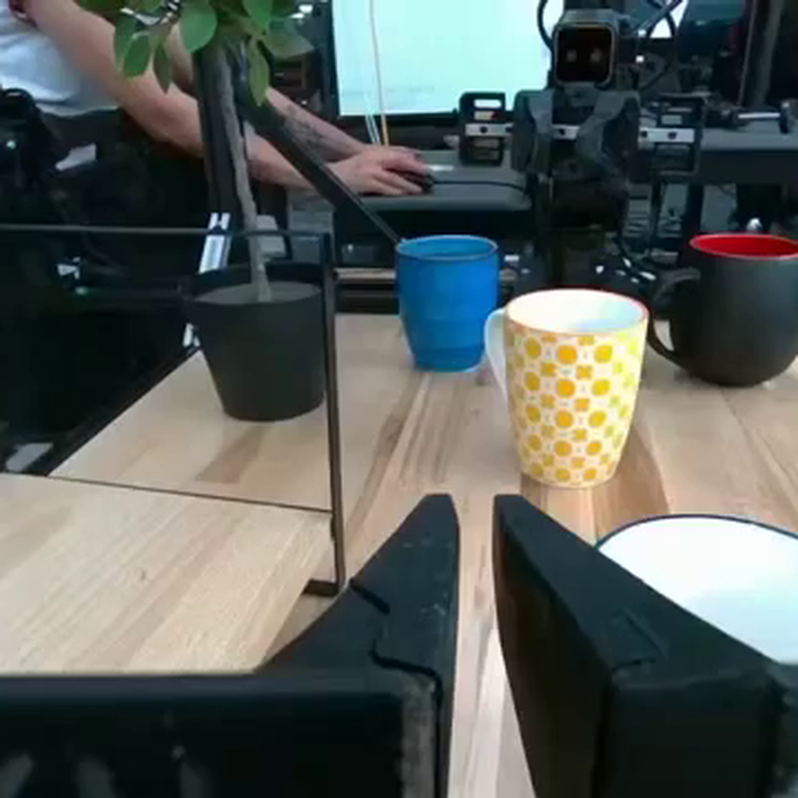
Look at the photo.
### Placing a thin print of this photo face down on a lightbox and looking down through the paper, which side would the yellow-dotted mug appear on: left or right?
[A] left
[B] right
[A] left

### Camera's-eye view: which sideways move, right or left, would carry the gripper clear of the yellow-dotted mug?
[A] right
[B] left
[B] left

